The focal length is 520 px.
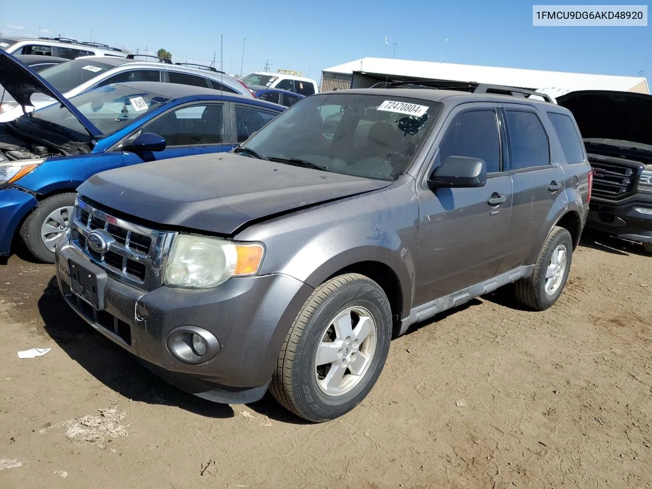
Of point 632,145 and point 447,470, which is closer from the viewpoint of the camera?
point 447,470

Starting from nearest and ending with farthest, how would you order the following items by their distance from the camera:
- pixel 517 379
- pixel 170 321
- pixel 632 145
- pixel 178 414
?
pixel 170 321 < pixel 178 414 < pixel 517 379 < pixel 632 145

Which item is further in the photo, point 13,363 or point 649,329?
point 649,329

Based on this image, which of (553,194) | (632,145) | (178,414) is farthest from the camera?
(632,145)

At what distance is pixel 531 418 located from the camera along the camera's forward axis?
3.20 meters

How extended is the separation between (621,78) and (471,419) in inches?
1544

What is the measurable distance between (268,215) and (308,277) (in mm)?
363

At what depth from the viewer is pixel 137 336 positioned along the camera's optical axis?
99.4 inches

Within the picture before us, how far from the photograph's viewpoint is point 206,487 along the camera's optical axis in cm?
237

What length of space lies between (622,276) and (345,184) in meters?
5.16

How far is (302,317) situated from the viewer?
2.59 metres

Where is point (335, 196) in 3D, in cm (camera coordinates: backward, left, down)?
(-286, -5, -26)

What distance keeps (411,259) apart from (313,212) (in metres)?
0.80

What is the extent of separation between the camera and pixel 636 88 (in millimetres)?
33875

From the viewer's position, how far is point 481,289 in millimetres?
3984

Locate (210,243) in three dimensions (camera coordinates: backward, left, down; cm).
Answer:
(-244, 54, -1)

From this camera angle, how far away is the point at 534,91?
16.5 feet

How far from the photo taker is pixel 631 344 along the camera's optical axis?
4.50 meters

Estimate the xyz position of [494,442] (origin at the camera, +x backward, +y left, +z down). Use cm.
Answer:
(-294, -95, 112)

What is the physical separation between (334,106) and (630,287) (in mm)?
4464

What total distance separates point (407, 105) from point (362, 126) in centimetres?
35

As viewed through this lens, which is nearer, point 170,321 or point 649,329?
point 170,321

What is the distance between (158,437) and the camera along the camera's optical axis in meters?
2.66
